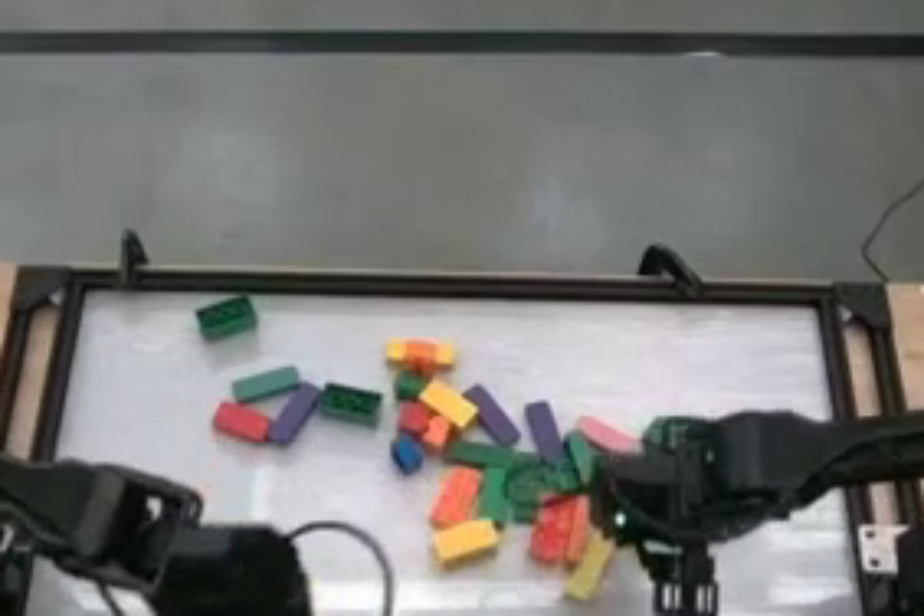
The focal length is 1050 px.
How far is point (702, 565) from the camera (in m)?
0.928
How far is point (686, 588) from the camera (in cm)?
91.1
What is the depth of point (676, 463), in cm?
81.2
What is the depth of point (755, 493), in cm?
75.2
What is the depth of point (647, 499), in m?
0.815
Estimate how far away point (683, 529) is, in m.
0.876
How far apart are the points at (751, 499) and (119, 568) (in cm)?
44.8
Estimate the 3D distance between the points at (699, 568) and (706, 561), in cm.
0.8
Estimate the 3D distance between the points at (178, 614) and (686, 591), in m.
0.433
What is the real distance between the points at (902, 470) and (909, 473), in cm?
0.8
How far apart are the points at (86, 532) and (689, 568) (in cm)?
51.2
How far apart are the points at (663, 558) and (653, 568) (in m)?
0.013
